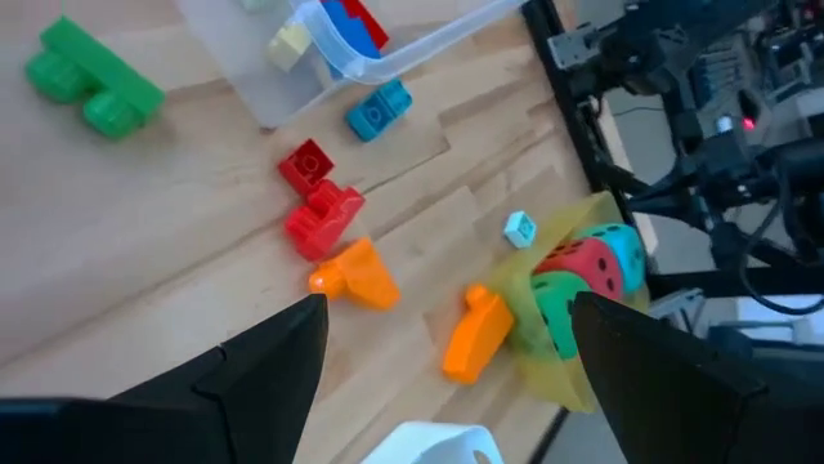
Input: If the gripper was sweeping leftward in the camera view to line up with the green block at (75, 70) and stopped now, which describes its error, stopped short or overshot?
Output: stopped short
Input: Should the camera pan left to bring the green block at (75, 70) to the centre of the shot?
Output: yes
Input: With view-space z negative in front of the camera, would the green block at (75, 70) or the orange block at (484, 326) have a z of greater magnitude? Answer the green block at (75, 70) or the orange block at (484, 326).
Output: the orange block
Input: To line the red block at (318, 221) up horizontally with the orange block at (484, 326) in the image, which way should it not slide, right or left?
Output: left
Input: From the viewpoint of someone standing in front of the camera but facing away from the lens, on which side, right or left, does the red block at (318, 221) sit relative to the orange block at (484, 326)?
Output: left
